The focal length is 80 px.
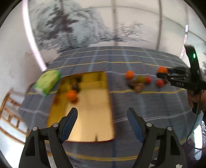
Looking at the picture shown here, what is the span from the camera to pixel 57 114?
22.5cm

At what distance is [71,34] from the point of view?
0.644 m

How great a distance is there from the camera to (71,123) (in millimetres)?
84

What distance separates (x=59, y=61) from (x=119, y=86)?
512 millimetres

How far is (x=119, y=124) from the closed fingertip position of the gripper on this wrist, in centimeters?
10.7

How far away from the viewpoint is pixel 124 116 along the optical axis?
0.702 ft

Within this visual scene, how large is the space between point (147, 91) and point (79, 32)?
0.796 m

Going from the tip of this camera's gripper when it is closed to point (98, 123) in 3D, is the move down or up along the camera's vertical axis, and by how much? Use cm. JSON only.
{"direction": "down", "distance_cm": 6.6}

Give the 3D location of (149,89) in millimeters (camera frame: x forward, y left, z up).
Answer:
(273, -185, -7)

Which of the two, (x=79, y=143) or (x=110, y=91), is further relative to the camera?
(x=110, y=91)

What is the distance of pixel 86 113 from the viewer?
0.233m

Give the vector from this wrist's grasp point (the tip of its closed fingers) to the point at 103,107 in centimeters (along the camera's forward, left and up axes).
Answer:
(11.4, -0.2, -2.7)

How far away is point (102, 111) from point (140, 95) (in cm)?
14.5

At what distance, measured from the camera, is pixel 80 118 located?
22.2 centimetres

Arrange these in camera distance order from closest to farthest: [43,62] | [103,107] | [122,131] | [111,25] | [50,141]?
[50,141] < [122,131] < [103,107] < [111,25] < [43,62]

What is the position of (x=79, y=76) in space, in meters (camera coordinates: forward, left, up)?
(0.304, 0.093, 0.043)

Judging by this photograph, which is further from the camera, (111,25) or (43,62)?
(43,62)

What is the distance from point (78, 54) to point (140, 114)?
590 mm

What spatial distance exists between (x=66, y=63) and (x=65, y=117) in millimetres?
496

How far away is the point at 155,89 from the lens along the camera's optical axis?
271 mm

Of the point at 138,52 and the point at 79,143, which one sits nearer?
the point at 79,143

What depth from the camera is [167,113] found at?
192mm

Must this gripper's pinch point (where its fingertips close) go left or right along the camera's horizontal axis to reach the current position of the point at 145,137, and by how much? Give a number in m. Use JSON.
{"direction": "right", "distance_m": 0.040}

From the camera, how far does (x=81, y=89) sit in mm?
303

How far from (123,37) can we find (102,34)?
0.219 m

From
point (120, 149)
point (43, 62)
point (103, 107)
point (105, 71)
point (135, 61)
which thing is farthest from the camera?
point (43, 62)

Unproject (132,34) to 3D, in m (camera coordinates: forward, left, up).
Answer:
(0.637, -0.307, 0.545)
